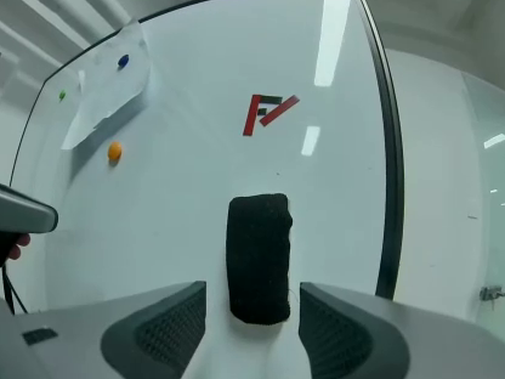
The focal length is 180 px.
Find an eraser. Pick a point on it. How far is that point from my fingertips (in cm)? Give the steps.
Where the fingertips would meet: pixel (238, 276), depth ≈ 10.7 cm
Eraser: pixel (259, 259), depth ≈ 15.0 cm
Forward = object depth − fingertip depth = 15.0 − 10.7 = 4.3 cm
Right of the fingertips ≈ 1.5 cm
Down from the fingertips ≈ 0.6 cm
Straight-line distance = √(forward² + right² + down²) = √(4.3² + 1.5² + 0.6²) = 4.6 cm
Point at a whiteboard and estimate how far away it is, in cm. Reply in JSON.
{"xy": [177, 151], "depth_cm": 22.2}
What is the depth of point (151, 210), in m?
0.216
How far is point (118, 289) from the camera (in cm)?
20.9
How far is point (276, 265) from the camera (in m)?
0.147
